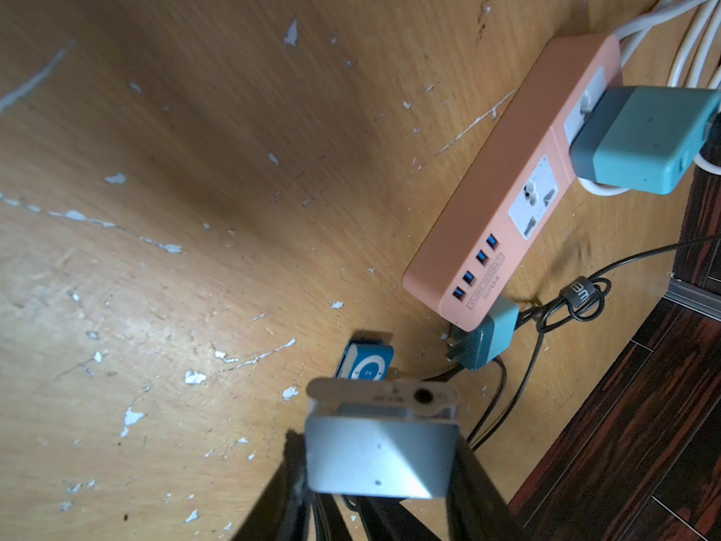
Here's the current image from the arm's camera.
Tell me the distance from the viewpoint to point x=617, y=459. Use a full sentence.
Measured from the camera, point x=617, y=459 is 55.5 cm away.
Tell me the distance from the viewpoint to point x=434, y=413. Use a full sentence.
Measured from the camera, point x=434, y=413 is 7.7 cm away.
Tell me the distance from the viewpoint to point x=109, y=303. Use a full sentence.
Measured from the camera, point x=109, y=303 is 10.9 cm away.
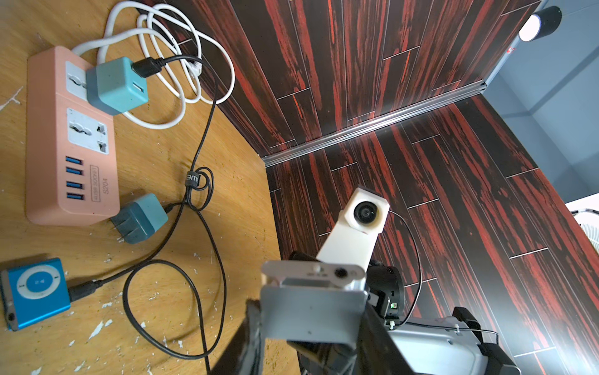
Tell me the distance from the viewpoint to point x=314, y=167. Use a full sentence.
Measured from the camera, point x=314, y=167 is 88.0 cm away.
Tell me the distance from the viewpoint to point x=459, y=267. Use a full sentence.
Measured from the camera, point x=459, y=267 is 66.7 cm away.
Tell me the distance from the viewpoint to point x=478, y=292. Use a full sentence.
Measured from the camera, point x=478, y=292 is 63.6 cm away.
